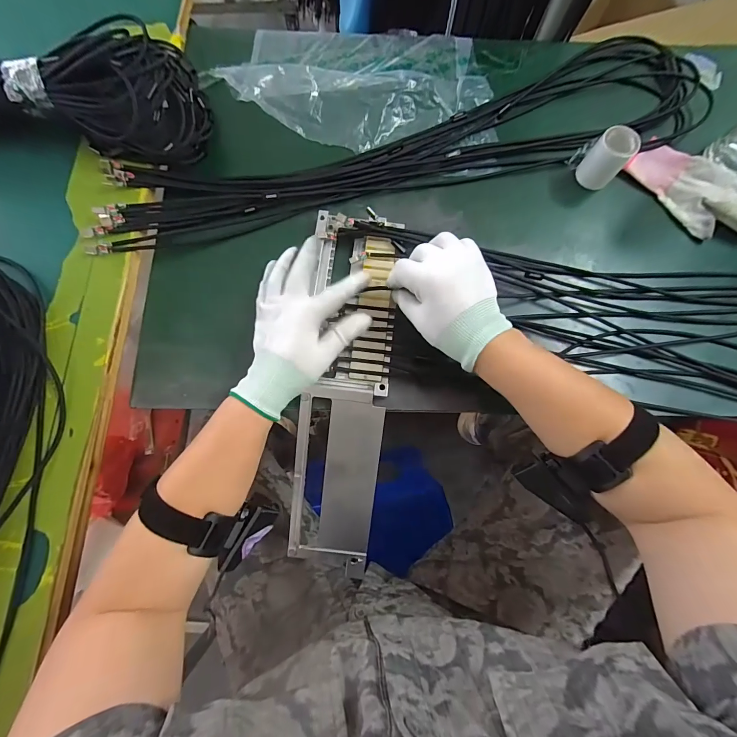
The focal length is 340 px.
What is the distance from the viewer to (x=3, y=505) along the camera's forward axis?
1.019ft

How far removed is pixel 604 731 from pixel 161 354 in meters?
0.442

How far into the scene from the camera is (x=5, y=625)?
0.294m

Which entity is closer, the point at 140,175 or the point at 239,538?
the point at 239,538

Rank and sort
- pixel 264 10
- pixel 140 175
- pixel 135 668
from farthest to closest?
pixel 264 10, pixel 140 175, pixel 135 668

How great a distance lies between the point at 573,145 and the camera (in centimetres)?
39.8

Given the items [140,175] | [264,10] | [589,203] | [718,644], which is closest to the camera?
[718,644]

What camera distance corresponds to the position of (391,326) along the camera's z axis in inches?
14.61

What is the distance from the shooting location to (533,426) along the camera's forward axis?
30.4 centimetres

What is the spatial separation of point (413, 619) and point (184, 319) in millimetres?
368

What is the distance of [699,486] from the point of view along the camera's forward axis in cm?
25.5

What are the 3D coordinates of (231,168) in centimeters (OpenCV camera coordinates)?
(-25.1, -36.6, 62.4)

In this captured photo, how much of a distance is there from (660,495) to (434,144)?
0.432 metres

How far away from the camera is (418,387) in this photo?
358mm

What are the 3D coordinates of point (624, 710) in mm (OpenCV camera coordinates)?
(141, 188, 187)

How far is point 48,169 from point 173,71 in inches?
8.14

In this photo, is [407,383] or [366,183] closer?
[407,383]

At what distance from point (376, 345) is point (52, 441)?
12.90 inches

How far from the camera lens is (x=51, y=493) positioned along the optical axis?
31.9cm

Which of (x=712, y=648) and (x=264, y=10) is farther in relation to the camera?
(x=264, y=10)

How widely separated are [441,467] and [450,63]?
32.96 inches

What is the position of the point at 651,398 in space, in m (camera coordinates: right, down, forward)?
(0.303, 0.032, 0.365)

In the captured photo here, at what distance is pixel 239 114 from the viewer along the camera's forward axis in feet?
1.889
